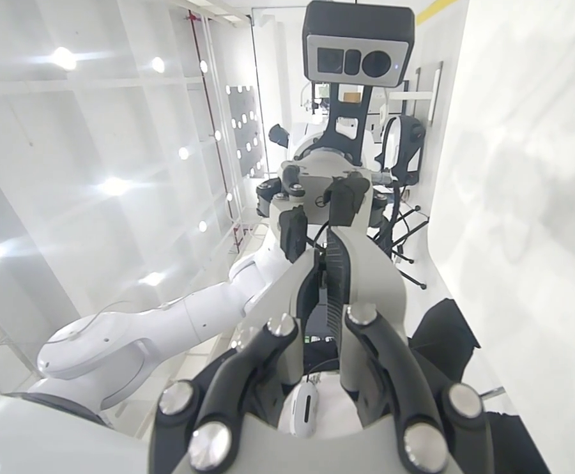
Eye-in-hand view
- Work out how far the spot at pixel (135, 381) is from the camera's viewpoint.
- 0.48 m
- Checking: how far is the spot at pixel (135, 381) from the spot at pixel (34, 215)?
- 4.34 m
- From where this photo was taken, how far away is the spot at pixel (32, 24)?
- 3.91 m
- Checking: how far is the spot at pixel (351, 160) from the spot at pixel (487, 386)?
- 1.71 m
